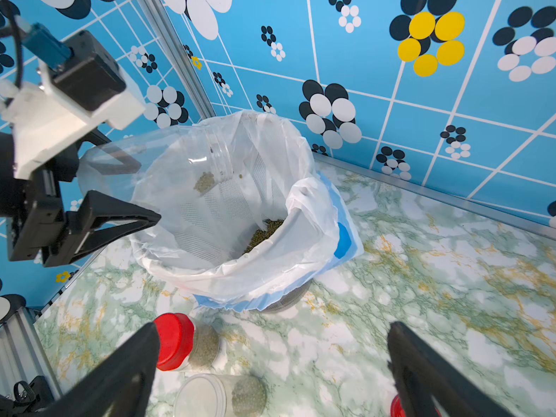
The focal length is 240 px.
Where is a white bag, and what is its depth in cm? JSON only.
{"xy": [259, 162], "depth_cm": 40.0}
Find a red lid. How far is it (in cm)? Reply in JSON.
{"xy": [175, 326], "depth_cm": 34.8}
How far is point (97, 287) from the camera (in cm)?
57.1
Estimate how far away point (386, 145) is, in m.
0.523
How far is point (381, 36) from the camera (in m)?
0.383
